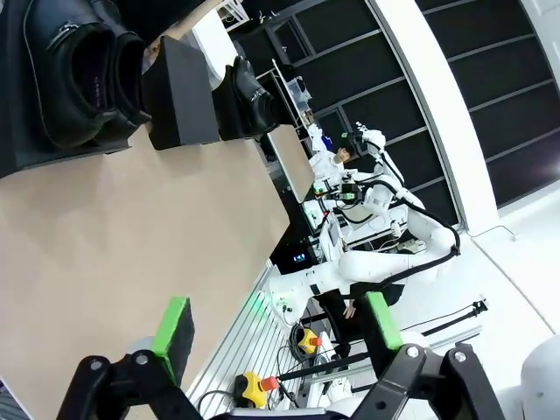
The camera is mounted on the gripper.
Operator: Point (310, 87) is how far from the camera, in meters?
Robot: 4.553 m
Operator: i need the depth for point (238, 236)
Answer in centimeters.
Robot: 83.5 cm
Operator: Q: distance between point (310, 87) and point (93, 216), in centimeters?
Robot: 464.0 cm
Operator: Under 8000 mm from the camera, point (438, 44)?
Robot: yes
